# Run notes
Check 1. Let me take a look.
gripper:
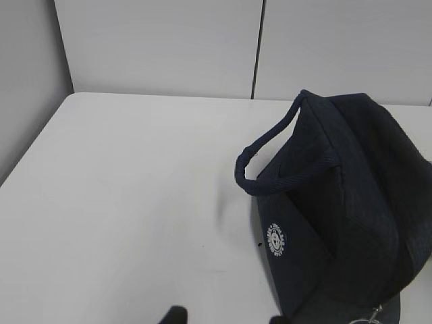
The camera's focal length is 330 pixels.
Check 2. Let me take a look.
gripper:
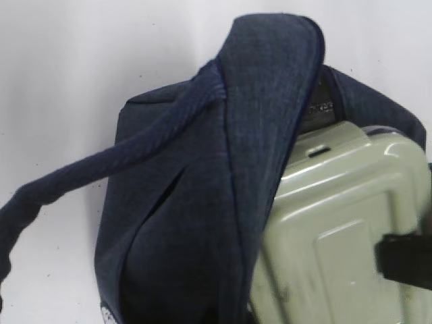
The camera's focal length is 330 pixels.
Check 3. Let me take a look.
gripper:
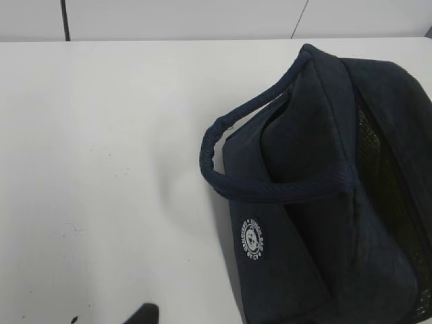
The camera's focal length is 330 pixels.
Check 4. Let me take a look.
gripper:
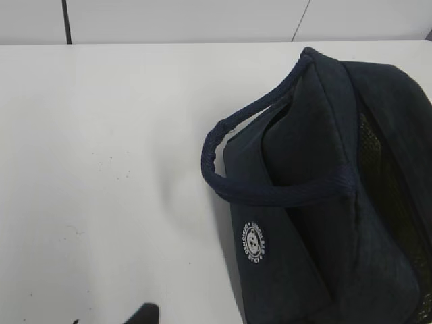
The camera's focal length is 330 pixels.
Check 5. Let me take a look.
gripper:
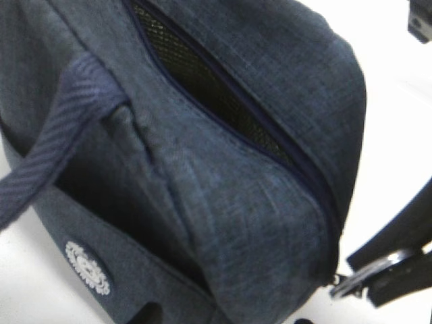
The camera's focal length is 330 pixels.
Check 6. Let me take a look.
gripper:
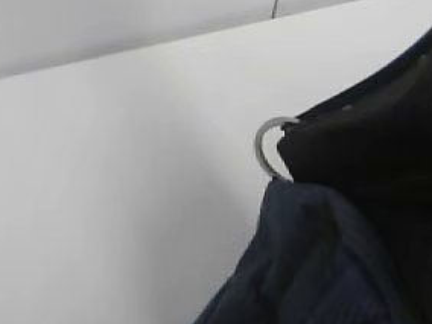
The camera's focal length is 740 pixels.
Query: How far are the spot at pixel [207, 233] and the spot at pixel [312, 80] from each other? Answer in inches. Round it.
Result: The distance is about 6 inches.
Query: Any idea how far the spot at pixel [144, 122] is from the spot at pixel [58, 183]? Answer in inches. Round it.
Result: Around 3 inches.
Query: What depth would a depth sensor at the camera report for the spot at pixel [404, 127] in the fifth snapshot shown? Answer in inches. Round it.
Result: It's 12 inches away.
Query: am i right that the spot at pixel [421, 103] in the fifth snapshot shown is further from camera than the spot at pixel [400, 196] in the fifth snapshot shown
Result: Yes.
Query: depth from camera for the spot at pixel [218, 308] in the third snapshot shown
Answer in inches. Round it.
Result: 12 inches from the camera.
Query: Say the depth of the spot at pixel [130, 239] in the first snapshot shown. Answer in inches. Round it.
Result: Around 16 inches.
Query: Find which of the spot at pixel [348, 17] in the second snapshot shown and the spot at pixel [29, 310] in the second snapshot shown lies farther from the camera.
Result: The spot at pixel [348, 17] in the second snapshot shown, I'd say.
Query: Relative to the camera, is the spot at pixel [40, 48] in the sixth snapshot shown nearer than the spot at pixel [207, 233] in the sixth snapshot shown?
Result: No.
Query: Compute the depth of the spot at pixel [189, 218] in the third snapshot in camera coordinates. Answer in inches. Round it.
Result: Around 13 inches.
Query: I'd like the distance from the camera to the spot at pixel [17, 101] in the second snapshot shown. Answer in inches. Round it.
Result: Maybe 10 inches.
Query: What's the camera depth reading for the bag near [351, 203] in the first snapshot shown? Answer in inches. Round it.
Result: Approximately 11 inches.
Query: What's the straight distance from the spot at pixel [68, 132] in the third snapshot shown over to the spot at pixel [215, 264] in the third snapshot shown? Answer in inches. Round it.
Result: Approximately 8 inches.
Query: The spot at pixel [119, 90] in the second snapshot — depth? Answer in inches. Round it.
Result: Somewhere near 11 inches.
